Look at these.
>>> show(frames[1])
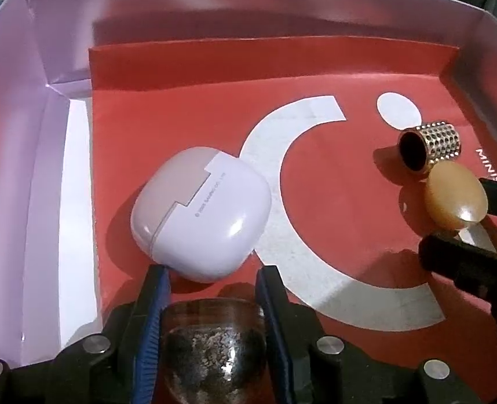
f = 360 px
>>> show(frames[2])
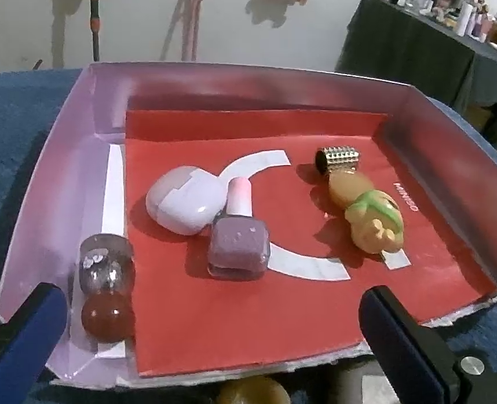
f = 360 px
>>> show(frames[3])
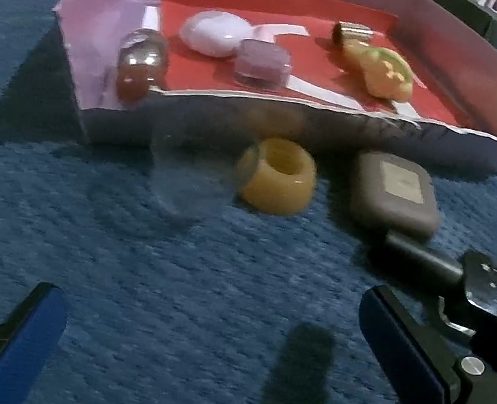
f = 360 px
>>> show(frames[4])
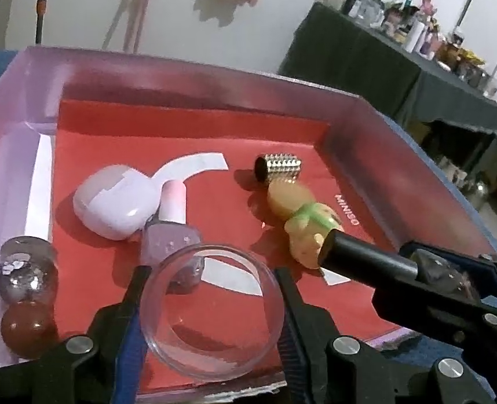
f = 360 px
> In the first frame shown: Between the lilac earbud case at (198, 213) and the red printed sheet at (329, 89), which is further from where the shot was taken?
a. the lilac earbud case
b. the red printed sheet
b
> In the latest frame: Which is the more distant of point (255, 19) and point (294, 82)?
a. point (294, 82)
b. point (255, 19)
b
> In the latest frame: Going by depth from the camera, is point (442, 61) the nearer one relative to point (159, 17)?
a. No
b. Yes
a
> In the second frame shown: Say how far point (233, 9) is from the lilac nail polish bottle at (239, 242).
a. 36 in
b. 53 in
b
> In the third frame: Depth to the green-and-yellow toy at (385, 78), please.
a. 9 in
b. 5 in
a
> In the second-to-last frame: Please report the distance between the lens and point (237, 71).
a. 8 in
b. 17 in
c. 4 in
a
